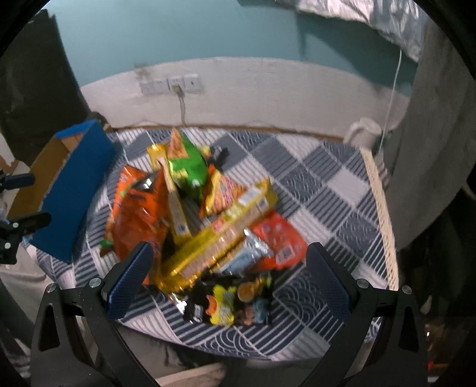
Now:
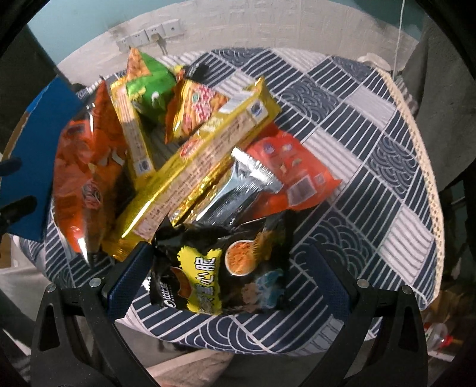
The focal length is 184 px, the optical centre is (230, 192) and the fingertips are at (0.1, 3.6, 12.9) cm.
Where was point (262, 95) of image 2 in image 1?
[267, 193]
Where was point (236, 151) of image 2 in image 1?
[246, 231]
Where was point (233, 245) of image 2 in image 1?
[242, 285]
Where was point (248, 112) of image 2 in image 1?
[257, 205]
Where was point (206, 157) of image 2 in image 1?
[229, 233]
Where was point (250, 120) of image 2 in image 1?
[257, 210]
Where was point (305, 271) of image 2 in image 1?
[284, 304]
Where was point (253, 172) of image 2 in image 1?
[256, 244]
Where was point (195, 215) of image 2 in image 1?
[220, 267]
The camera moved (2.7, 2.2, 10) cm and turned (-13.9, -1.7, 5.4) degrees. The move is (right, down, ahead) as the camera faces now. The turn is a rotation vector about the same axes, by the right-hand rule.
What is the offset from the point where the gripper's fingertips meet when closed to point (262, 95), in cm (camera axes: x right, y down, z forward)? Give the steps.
In image 1: (267, 193)
Lens distortion: too large to triangulate
Estimated depth ~ 14.8 cm
Right of the camera ~ 2.9 cm
Down from the camera ~ -8.8 cm
From the fingertips = (right, down, depth) - fingertips = (2.9, -8.8, 14.8) - (0.1, 3.6, 12.9) = (2.8, -12.4, 1.9) cm
Between the fingers? no
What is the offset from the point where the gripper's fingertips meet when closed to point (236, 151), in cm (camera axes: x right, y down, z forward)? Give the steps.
In image 1: (246, 231)
Lens distortion: small
With the camera's turn undone = (246, 231) rotated by (13.9, 1.7, -5.4) degrees = (253, 184)
Shift in y = 184 - 151 = 33 px
Pixels from centre = 184 - 192 = -8 px
Depth = (focal length * move down - pixels from centre * move ahead) / shift = (184 * 2.2 - (-8) * 10) / 33 = (404.8 - (-80)) / 33 = 484.8 / 33 = 14.7 cm
Right of the camera = (x - centre x) * depth / focal length = (236 - 230) * 14.7 / 184 = 0.5 cm
Down from the camera = (y - centre y) * depth / focal length = (151 - 192) * 14.7 / 184 = -3.3 cm
From the fingertips = (right, down, depth) - fingertips = (0.5, -3.3, 14.7) - (0.1, 3.6, 12.9) = (0.4, -6.9, 1.8) cm
Between the fingers? no
